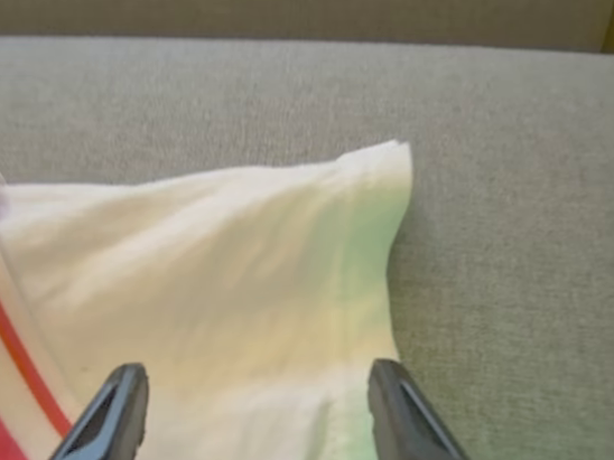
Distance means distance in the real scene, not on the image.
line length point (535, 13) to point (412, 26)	0.069 m
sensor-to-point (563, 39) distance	0.369 m
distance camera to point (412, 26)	0.369 m
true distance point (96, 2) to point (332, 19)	0.151 m
